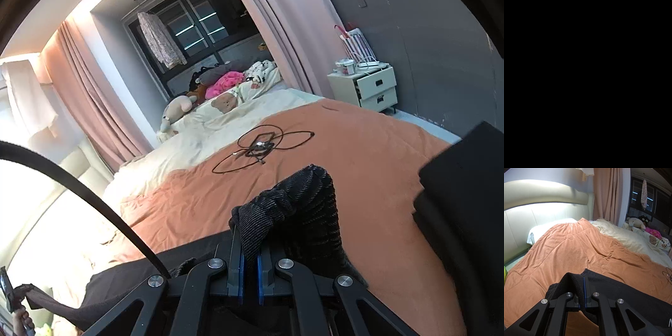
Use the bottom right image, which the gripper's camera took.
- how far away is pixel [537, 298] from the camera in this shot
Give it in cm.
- 25.2 cm
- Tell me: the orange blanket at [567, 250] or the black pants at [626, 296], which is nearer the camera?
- the black pants
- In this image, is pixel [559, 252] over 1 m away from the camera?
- no
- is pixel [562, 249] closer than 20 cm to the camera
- no
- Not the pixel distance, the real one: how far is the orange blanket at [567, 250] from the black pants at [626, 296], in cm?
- 41.7 cm
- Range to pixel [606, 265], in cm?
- 51.0 cm
